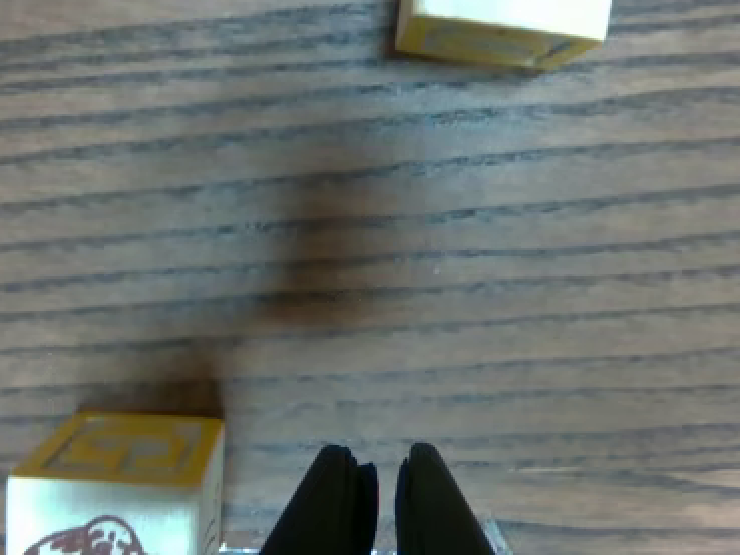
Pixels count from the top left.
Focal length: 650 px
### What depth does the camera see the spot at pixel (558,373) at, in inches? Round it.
~5 in.

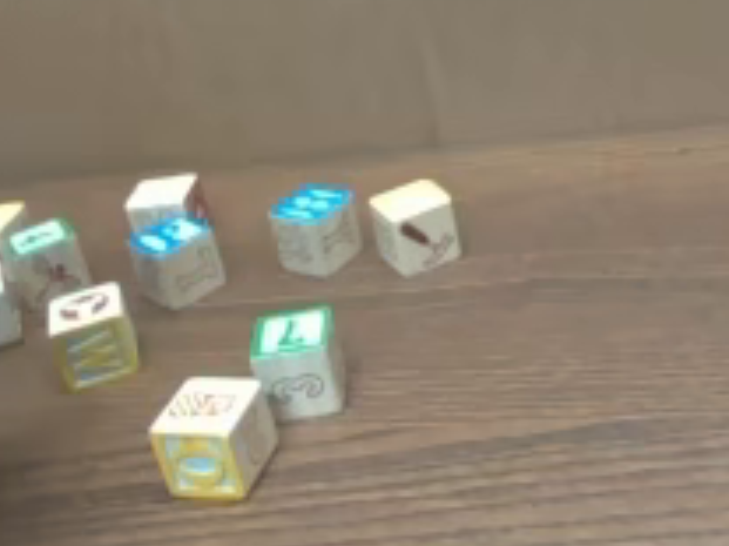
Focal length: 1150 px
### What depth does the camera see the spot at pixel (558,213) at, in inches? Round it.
~22 in.

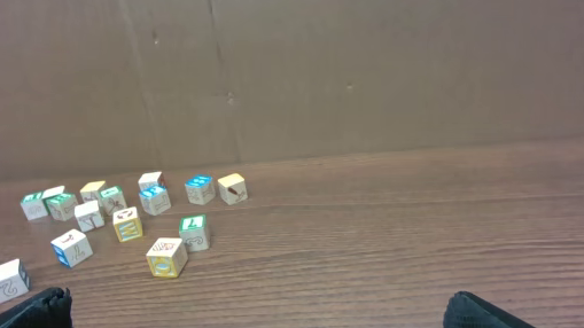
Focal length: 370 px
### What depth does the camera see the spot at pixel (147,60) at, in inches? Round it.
~23 in.

